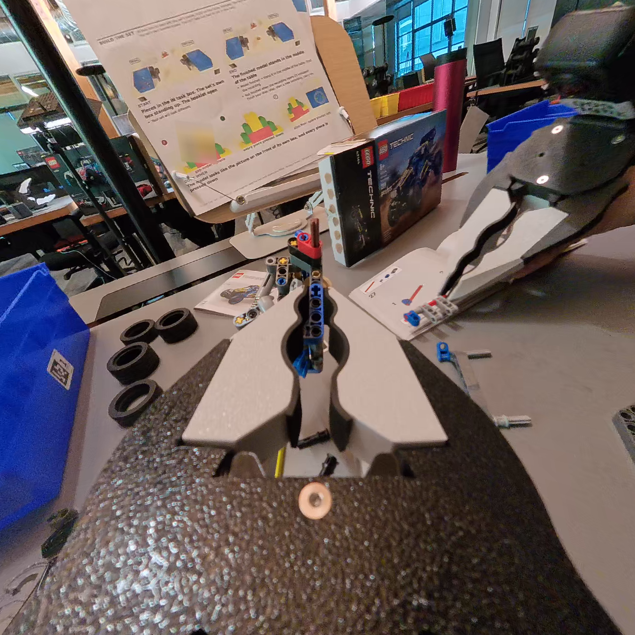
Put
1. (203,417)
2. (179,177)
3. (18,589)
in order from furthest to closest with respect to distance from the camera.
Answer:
1. (179,177)
2. (18,589)
3. (203,417)

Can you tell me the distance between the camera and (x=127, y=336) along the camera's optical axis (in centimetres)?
33.8

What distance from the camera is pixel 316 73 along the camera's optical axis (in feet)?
1.34

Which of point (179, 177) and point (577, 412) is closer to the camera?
point (577, 412)

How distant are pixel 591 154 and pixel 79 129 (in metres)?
0.84

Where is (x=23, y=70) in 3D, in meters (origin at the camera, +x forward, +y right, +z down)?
(3.792, -4.183, -3.519)

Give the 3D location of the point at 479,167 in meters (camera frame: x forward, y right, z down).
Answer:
(0.623, 0.378, -0.350)

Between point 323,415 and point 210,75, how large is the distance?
1.521 ft

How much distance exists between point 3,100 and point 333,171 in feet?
21.17

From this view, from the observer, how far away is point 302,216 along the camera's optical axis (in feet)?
1.95

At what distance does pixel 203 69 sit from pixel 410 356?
1.584 feet

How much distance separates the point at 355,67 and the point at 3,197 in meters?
1.95

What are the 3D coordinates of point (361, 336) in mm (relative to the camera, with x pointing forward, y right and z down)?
(99, 16, 7)

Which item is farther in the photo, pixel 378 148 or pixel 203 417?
pixel 378 148

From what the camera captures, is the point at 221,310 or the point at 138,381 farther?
the point at 221,310

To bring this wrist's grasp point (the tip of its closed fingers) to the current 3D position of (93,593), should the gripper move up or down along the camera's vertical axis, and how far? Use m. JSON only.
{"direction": "down", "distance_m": 0.055}

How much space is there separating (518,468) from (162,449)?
0.08 m

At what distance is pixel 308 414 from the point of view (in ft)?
0.69

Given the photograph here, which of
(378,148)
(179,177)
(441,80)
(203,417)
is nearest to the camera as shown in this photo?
(203,417)

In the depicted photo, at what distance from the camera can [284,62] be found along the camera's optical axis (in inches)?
15.48

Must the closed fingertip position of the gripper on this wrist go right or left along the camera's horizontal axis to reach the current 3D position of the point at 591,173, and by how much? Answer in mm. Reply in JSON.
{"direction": "right", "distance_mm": 192}

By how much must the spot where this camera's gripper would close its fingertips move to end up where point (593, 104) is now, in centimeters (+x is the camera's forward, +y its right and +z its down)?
(2.1, 18.0, -12.5)

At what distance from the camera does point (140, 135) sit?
1.168 feet

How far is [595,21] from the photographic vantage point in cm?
13.5

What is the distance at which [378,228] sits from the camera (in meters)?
0.38

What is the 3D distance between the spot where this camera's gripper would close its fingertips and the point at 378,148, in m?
0.27

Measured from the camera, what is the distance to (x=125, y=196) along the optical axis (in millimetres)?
643
